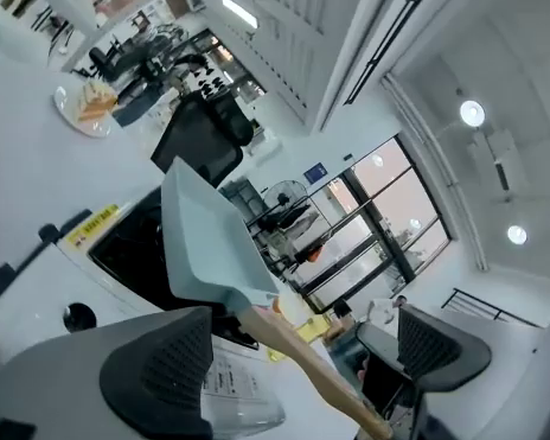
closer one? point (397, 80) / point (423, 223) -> That's point (397, 80).
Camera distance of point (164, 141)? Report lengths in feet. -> Depth: 2.4 feet.
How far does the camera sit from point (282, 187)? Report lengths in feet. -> 11.8 feet, roughly.
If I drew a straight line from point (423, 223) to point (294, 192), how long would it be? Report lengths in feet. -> Straight line: 12.3 feet.
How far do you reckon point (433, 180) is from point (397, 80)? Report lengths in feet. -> Somewhere around 9.2 feet.
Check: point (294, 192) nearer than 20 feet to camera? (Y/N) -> Y
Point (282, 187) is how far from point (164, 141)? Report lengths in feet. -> It's about 9.7 feet.
